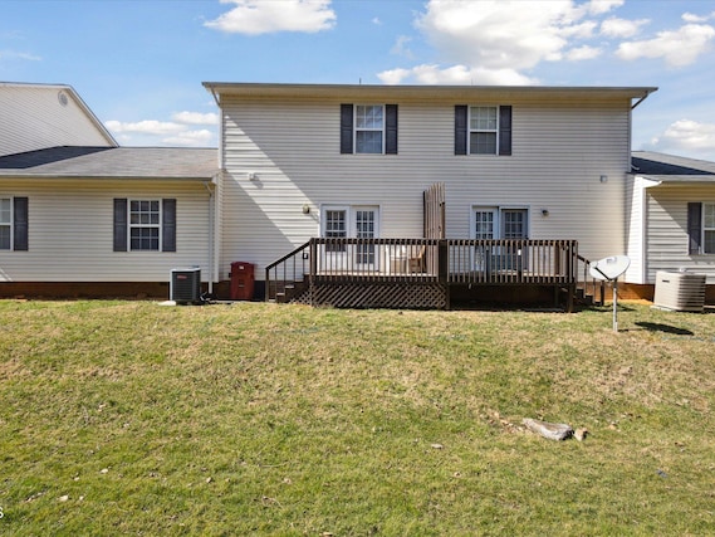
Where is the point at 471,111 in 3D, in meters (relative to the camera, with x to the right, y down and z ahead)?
(3.06, -4.23, 12.85)

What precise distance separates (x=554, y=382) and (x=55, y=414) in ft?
22.2

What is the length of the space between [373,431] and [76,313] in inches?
284

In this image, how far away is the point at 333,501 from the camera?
13.7 feet

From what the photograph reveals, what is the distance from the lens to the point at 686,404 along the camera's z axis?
6.71m

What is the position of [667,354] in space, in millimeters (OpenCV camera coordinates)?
(5174, 1426, 8108)

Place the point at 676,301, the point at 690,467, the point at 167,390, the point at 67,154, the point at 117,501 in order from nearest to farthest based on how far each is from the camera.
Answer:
the point at 117,501, the point at 690,467, the point at 167,390, the point at 676,301, the point at 67,154

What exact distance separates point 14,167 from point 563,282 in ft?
45.7

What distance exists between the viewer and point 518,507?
4.16 metres

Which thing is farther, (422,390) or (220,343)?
(220,343)

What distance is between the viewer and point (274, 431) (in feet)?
18.0

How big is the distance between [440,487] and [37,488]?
373 centimetres

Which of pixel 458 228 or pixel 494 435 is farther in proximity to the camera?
pixel 458 228

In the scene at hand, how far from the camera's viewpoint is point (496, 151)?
13.0 meters

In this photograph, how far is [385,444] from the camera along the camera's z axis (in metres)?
5.32

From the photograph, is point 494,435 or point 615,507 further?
point 494,435

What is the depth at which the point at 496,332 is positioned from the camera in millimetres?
8874

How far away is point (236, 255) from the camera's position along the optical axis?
41.2 ft

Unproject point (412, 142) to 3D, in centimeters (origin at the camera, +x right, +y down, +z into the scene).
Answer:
(148, -338, 1279)

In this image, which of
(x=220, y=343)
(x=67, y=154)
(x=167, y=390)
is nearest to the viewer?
(x=167, y=390)

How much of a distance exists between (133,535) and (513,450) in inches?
151

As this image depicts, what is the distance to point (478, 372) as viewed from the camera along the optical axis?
7.21 metres

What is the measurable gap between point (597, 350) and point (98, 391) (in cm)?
780
